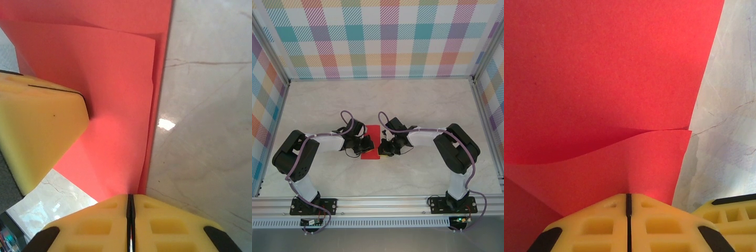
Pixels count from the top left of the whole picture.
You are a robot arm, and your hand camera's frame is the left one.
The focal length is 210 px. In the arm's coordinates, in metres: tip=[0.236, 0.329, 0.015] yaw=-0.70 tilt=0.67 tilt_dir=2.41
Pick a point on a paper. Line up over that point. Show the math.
Paper: pixel (104, 79)
Going straight down, the gripper lands at: (137, 197)
Gap right in the picture ≈ -0.015 m
Gap up in the picture ≈ 0.053 m
Picture right, in the arm's axes = (cos(yaw), sin(yaw)) = (cos(-0.70), sin(-0.70)) = (0.765, -0.644)
Picture up, in the arm's axes = (-sin(yaw), cos(yaw)) = (0.644, 0.765)
Move = gap right × picture right + gap up × picture up = -0.015 × (0.765, -0.644) + 0.053 × (0.644, 0.765) = (0.023, 0.050) m
New position = tip + move = (0.236, 0.329) + (0.023, 0.050) = (0.259, 0.379) m
Distance to move = √(0.023² + 0.050²) = 0.055 m
Lined up before the move (within 0.02 m)? 0.055 ≥ 0.02, so no
